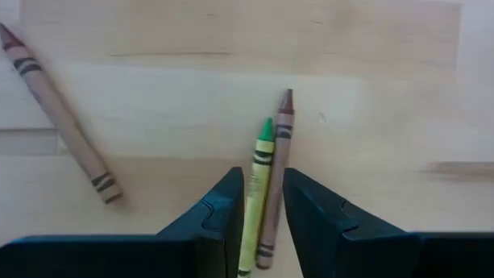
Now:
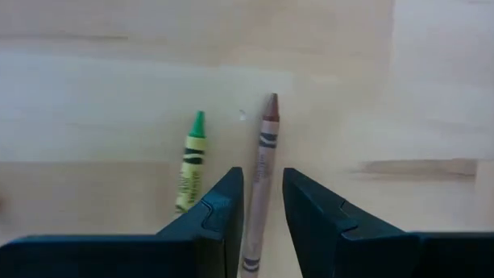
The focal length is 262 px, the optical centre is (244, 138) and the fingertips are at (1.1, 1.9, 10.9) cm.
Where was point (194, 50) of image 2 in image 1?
[281, 61]
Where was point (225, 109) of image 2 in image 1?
[306, 113]
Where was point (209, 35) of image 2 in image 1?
[294, 47]
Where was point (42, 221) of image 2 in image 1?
[154, 209]
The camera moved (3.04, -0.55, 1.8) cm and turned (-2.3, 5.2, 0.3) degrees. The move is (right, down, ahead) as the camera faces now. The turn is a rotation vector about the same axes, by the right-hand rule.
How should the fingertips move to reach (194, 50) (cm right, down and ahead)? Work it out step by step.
Same point in image 1: (281, 61)
Lens distortion: small
Corrected for the turn = (281, 61) rotated by (2.3, -5.2, -0.3) degrees = (257, 50)
Disparity in x = 257 − 194 = 63 px
Pixels from centre = 257 − 244 = 13 px
Depth = (focal length × move right − pixels from centre × move ahead) ÷ disparity = (262 × 3.04 − 13 × 1.8) ÷ 63 = (796.48 − 23.4) ÷ 63 = 773.08 ÷ 63 = 12.3 cm
Right of the camera = (x − centre x) × depth ÷ focal length = (194 − 244) × 12.3 ÷ 262 = -2.3 cm
Down from the camera = (y − centre y) × depth ÷ focal length = (50 − 138) × 12.3 ÷ 262 = -4.1 cm
Offset = (right, down, depth) − fingertips = (-2.3, -4.1, 12.3) − (1.1, 1.9, 10.9) = (-3.4, -6.0, 1.4) cm
If I closed now, would that point be between the fingertips? no
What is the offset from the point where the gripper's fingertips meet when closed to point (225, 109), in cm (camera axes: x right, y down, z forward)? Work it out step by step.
Same point in image 1: (306, 113)
Lens distortion: small
Corrected for the turn = (306, 113) rotated by (2.3, -5.2, -0.3) degrees = (281, 103)
Disparity in x = 281 − 225 = 56 px
Pixels from centre = 281 − 244 = 37 px
Depth = (focal length × move right − pixels from centre × move ahead) ÷ disparity = (262 × 3.04 − 37 × 1.8) ÷ 56 = (796.48 − 66.6) ÷ 56 = 729.88 ÷ 56 = 13.0 cm
Right of the camera = (x − centre x) × depth ÷ focal length = (225 − 244) × 13.0 ÷ 262 = -0.9 cm
Down from the camera = (y − centre y) × depth ÷ focal length = (109 − 138) × 13.0 ÷ 262 = -1.4 cm
Offset = (right, down, depth) − fingertips = (-0.9, -1.4, 13.0) − (1.1, 1.9, 10.9) = (-2.0, -3.3, 2.1) cm
If I closed now, would that point be between the fingertips? no
